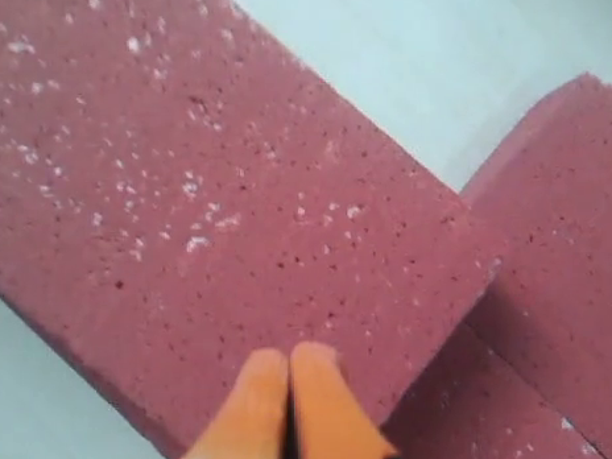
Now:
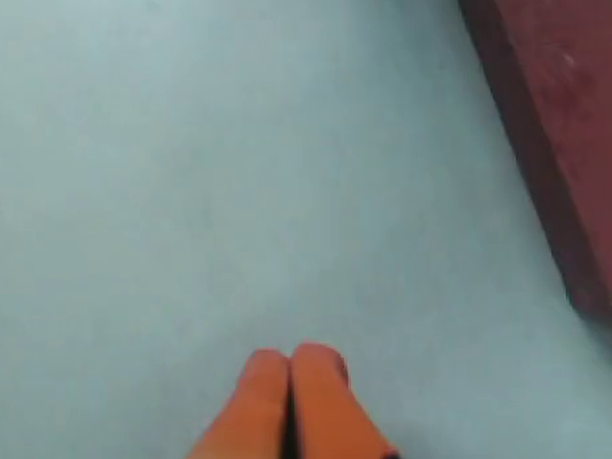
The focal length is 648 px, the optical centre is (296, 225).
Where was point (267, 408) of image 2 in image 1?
on the gripper
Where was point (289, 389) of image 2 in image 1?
on the gripper
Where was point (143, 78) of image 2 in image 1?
out of view
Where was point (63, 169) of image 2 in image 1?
out of view
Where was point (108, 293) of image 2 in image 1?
out of view
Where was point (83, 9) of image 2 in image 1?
out of view
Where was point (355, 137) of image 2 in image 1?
out of view
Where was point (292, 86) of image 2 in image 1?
out of view
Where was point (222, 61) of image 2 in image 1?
out of view
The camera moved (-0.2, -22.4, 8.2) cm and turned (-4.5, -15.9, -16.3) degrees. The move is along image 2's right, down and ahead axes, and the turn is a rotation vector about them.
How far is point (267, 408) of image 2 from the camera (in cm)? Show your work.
In image 1: it moves with the camera, so can't triangulate
Depth by eye ≈ 9.2 cm
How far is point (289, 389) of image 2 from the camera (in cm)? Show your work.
In image 1: it moves with the camera, so can't triangulate
Depth by eye ≈ 9.9 cm
